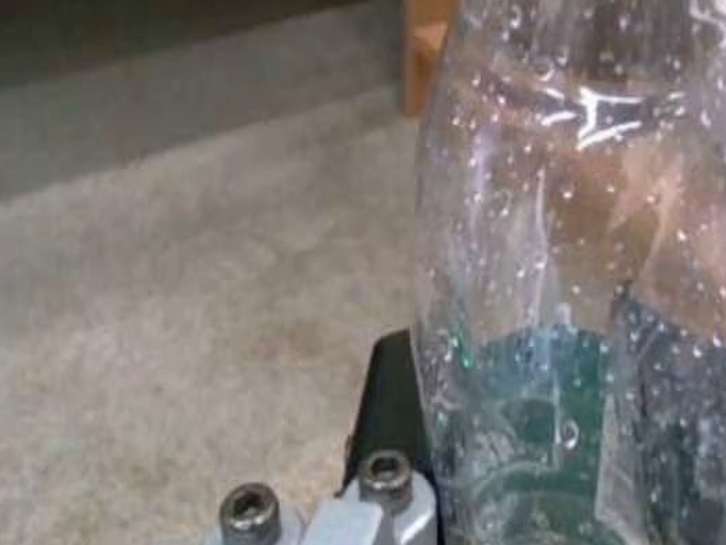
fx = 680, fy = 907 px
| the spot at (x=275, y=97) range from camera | 75 centimeters. |
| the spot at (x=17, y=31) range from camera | 85 centimeters. |
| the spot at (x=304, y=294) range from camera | 54 centimeters. |
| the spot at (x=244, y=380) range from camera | 48 centimeters. |
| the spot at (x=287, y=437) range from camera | 45 centimeters. |
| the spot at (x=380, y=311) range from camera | 52 centimeters. |
